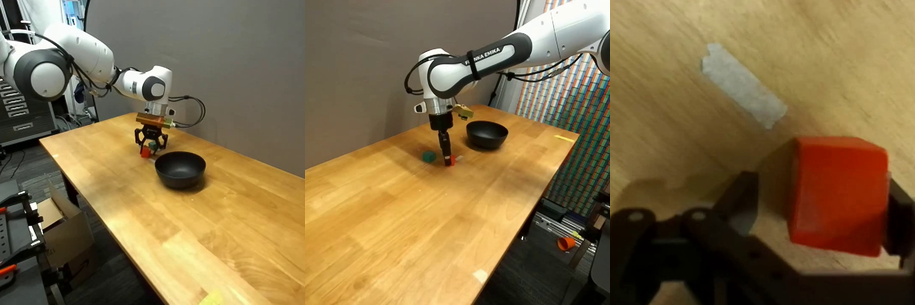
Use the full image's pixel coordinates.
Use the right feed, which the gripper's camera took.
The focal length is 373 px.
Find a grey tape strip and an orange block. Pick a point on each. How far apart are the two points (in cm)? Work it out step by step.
Grey tape strip: pixel (745, 86), depth ~ 15.3 cm
Orange block: pixel (839, 196), depth ~ 14.0 cm
Gap in the image plane ~ 5.6 cm
Depth gap = 15.3 - 14.0 = 1.3 cm
Total distance = sqrt(gap in the image plane**2 + depth gap**2) = sqrt(5.6**2 + 1.3**2) = 5.7 cm
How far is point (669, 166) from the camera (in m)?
0.153
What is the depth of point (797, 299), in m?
0.077
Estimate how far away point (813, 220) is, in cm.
14.0
